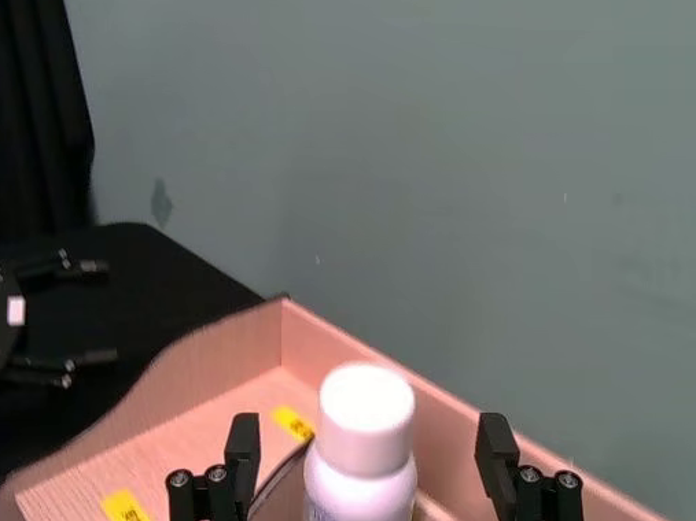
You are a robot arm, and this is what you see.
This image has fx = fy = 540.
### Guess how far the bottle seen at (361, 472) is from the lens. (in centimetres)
Maybe 18.8 centimetres.

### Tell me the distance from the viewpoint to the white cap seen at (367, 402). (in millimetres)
I'd say 190 millimetres.

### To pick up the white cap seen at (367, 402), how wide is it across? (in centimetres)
3.1 centimetres

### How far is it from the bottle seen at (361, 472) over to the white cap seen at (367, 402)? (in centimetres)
About 2.4 centimetres apart.

